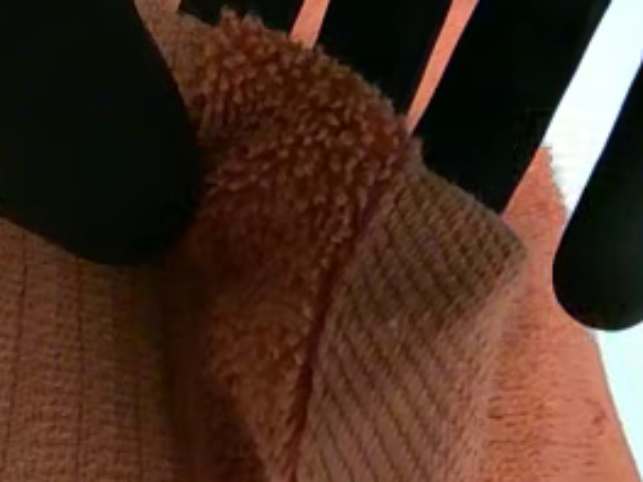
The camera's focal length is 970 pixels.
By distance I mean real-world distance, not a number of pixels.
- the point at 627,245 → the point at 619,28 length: 24.2 cm.
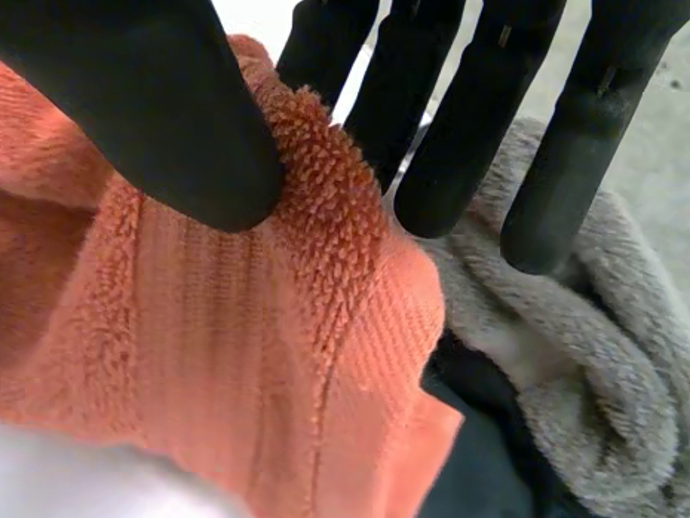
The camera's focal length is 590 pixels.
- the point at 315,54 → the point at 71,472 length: 13.6 cm.
